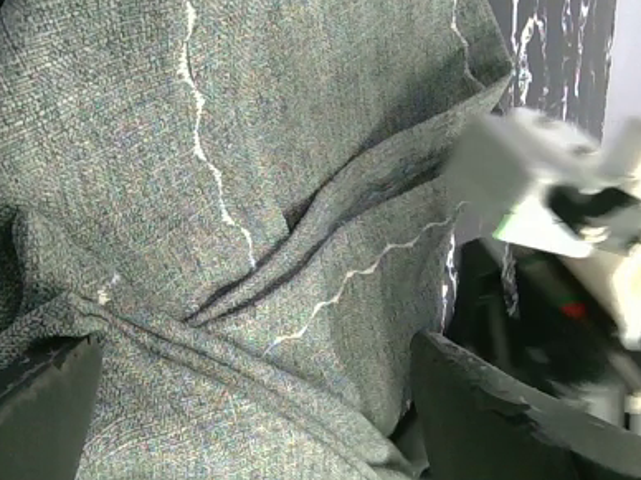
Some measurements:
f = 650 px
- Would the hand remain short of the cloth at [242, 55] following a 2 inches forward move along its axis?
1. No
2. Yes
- 2. Yes
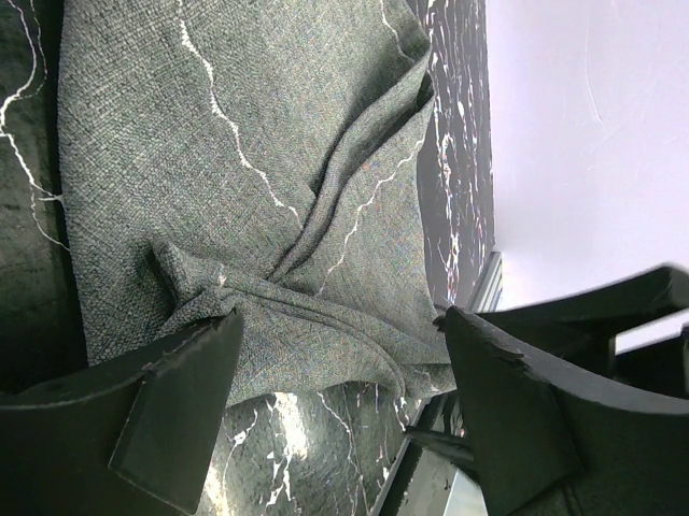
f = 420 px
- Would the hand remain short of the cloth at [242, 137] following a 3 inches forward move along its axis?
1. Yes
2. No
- 2. No
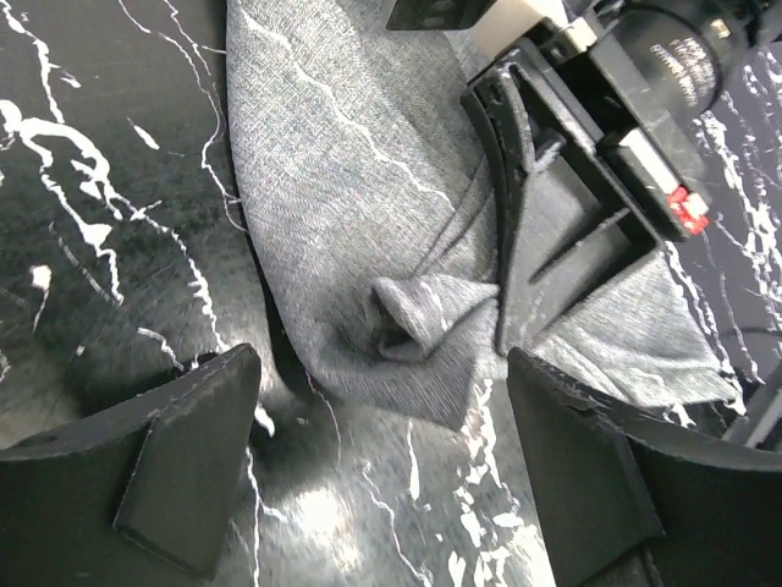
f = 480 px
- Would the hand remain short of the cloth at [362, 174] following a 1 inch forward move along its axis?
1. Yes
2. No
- 1. Yes
